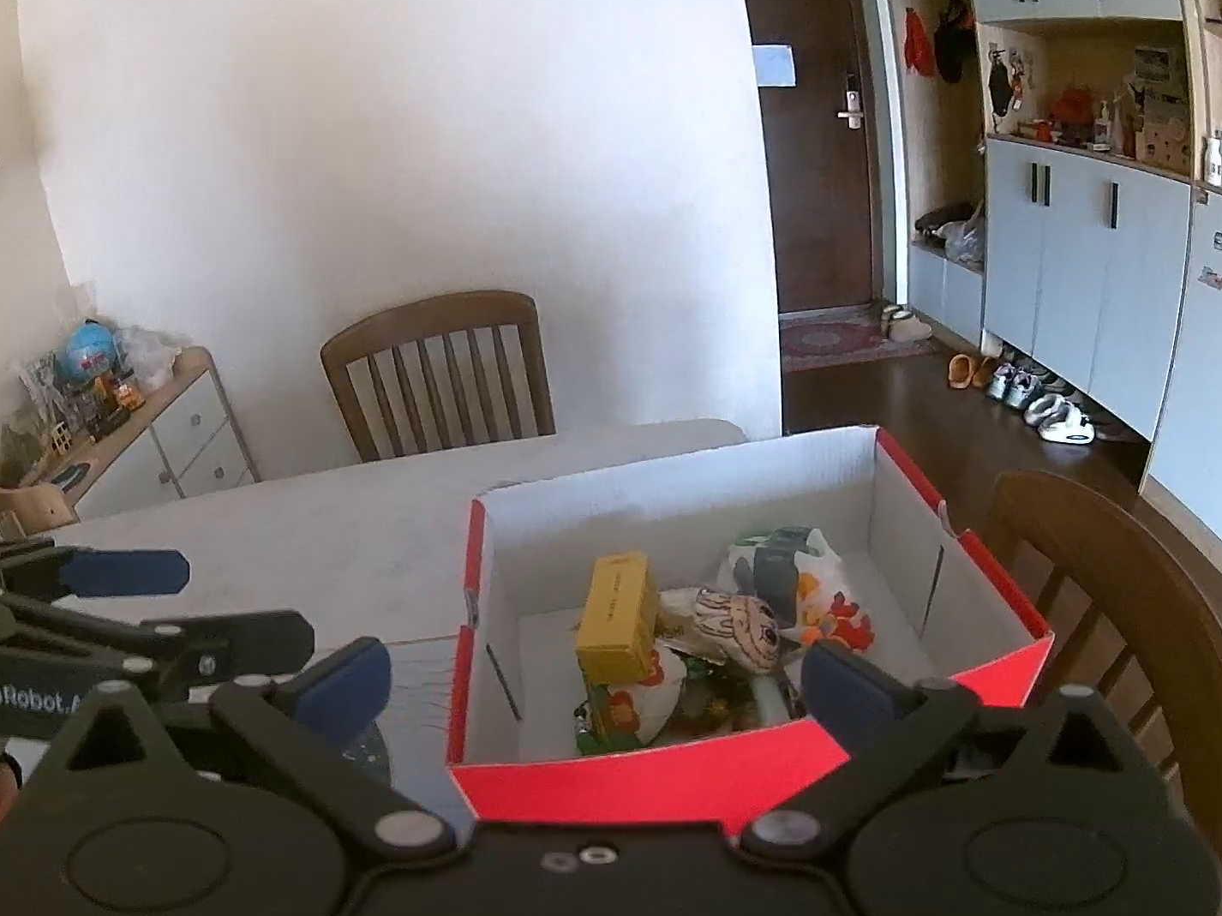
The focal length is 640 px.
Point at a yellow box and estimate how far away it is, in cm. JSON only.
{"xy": [615, 632], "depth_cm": 31.9}
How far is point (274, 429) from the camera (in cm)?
137.8
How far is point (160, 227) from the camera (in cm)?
107.8
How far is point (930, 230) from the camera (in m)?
2.46
